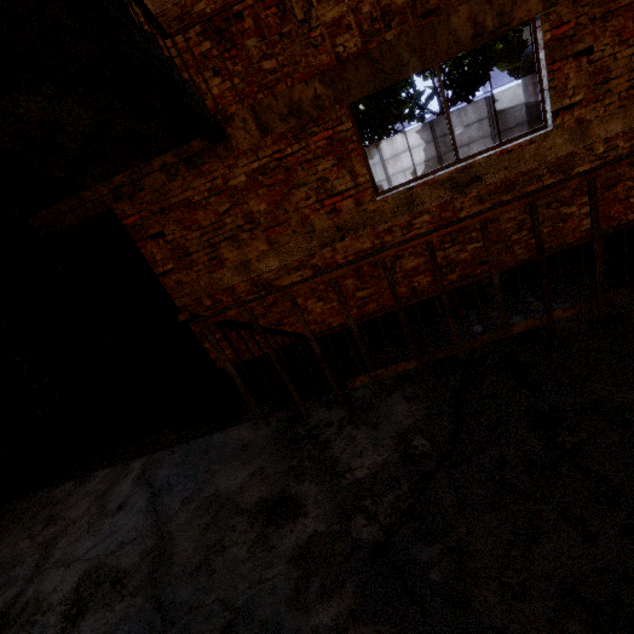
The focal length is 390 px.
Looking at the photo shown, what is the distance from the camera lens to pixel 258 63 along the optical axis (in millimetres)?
5012

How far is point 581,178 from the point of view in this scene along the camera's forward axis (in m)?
1.70

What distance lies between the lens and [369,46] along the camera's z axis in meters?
4.90

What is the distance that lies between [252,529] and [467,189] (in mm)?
5455

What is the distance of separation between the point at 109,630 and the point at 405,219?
5.56 metres

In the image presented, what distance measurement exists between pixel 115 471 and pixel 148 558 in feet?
3.08

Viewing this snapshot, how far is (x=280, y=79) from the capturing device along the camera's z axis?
16.7 feet

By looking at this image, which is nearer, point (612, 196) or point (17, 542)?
point (17, 542)

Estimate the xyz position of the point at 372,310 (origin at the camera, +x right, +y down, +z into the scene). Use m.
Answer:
(0.96, -0.12, 6.65)

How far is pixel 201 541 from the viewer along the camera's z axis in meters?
1.91

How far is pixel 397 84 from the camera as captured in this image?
70.9 ft

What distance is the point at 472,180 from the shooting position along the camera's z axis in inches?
222

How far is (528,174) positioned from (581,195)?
3.08ft

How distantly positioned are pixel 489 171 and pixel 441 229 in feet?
14.9

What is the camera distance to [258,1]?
472 centimetres

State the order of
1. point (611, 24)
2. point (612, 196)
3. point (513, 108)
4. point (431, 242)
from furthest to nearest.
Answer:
point (513, 108) → point (612, 196) → point (611, 24) → point (431, 242)

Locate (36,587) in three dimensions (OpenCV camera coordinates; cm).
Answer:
(-147, 142, 210)

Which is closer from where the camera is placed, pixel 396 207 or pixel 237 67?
pixel 237 67

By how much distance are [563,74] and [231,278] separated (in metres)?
5.51

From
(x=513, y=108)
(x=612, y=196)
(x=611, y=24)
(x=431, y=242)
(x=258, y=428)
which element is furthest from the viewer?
(x=513, y=108)

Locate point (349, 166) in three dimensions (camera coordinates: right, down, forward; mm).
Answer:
(474, -2173, 5570)

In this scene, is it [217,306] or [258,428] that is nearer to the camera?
[258,428]

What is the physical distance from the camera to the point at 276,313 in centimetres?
671
